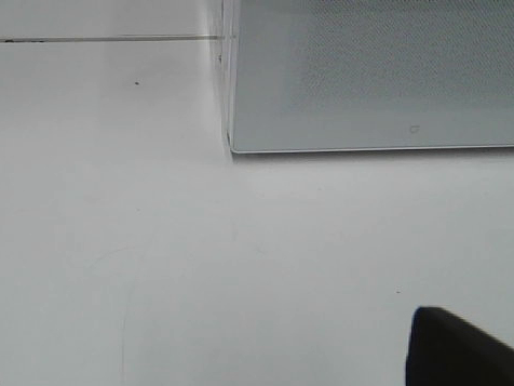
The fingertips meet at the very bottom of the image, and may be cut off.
1. Distance, please: fingertips to the microwave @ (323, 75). Measure in centimeters. Return JSON.
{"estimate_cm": 39.2}
